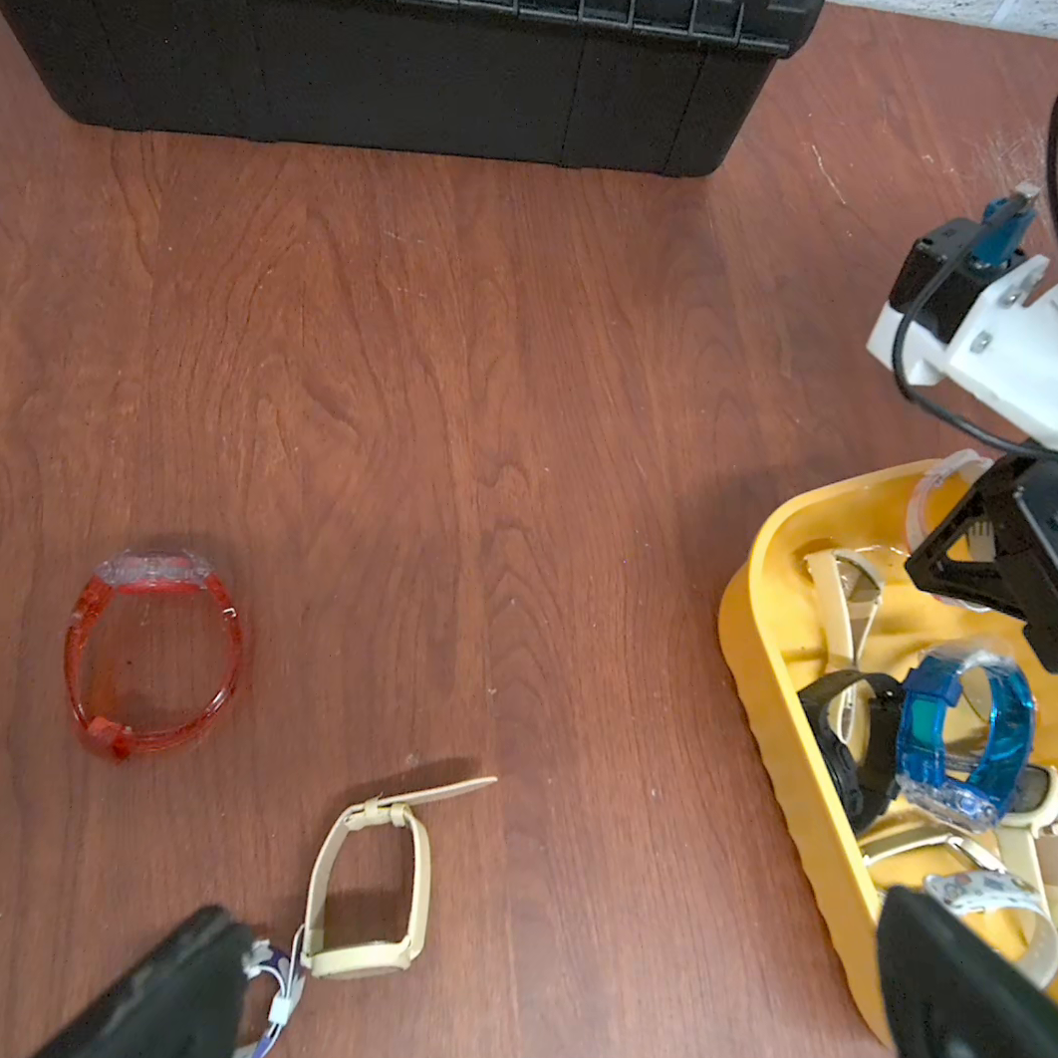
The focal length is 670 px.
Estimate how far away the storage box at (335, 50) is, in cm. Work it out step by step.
Actual size ≈ 38.1 cm
Opposite edges: (26, 50), (794, 50)
Size in the image = 794 - 26 = 768 px
Depth = focal length · actual size / size in the image = 670 · 38.1 / 768 = 33.2 cm
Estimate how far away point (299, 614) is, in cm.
30.4
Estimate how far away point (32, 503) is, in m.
0.297
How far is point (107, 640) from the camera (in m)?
0.285
